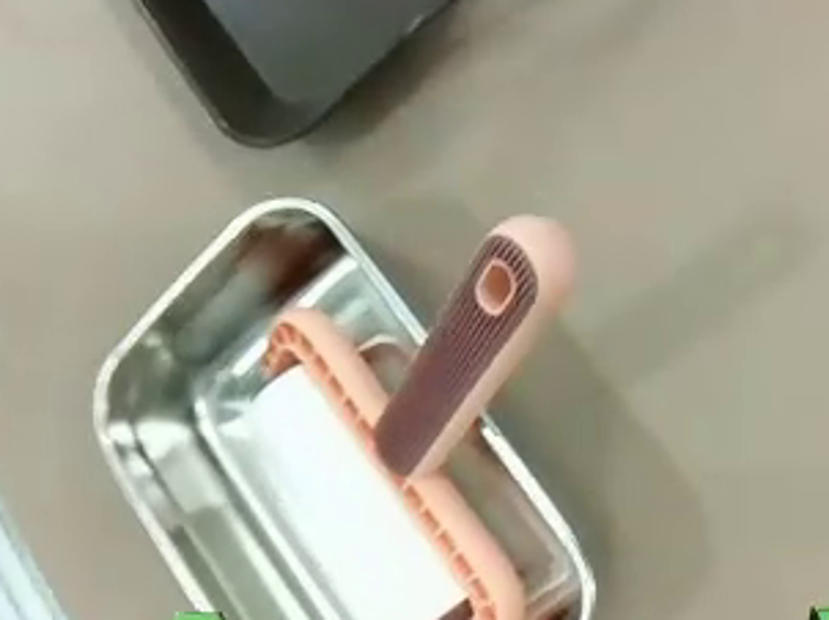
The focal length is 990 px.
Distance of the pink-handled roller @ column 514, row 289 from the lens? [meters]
0.239 m, roughly.

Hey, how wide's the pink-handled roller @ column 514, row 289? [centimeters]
Somewhere near 2.4 cm.

